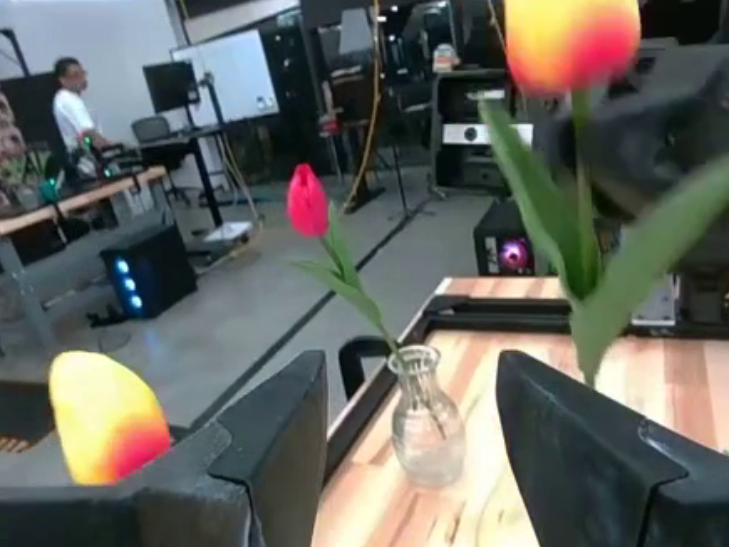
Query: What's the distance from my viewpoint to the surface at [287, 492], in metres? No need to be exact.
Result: 0.07 m
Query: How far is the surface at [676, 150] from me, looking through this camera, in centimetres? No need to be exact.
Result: 18 cm
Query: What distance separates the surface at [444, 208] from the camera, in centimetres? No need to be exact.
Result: 441 cm
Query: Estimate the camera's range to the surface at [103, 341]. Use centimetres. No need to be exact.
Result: 329 cm
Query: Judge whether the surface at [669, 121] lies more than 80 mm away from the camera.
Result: yes
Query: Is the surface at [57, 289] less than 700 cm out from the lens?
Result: yes
